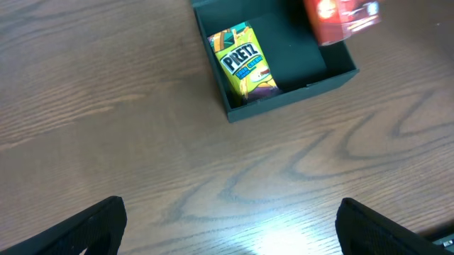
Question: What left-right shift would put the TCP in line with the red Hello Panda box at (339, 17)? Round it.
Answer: 13 cm to the right.

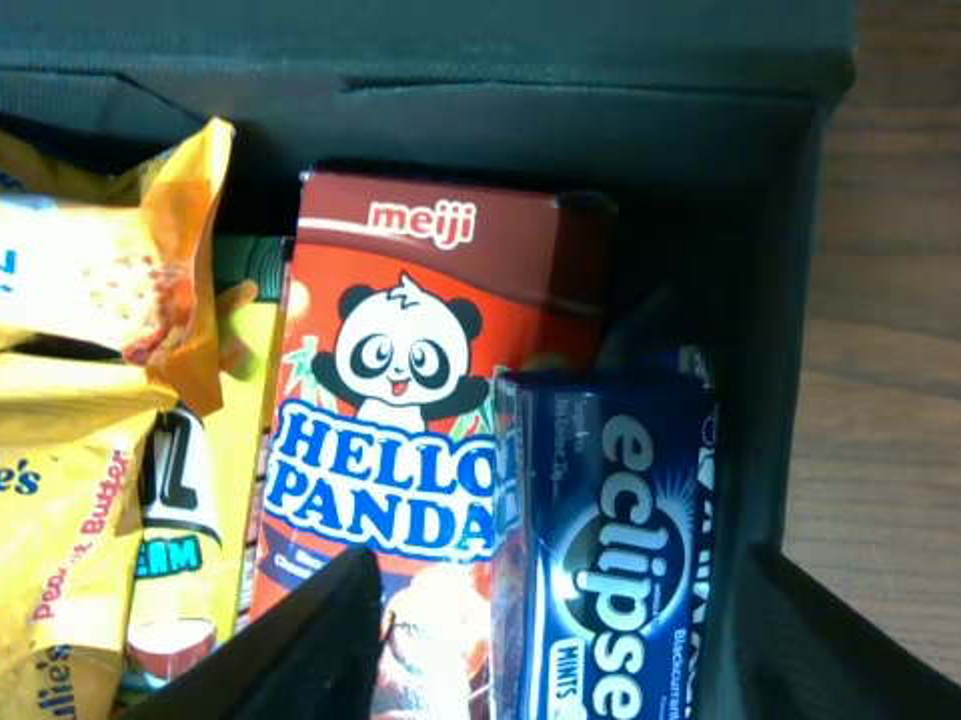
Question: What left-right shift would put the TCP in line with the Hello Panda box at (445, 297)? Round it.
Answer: 2 cm to the left.

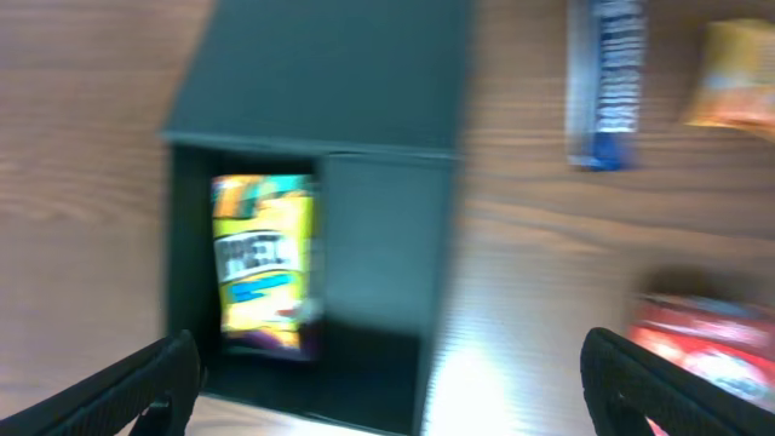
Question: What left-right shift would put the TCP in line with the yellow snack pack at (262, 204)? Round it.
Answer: 10 cm to the left.

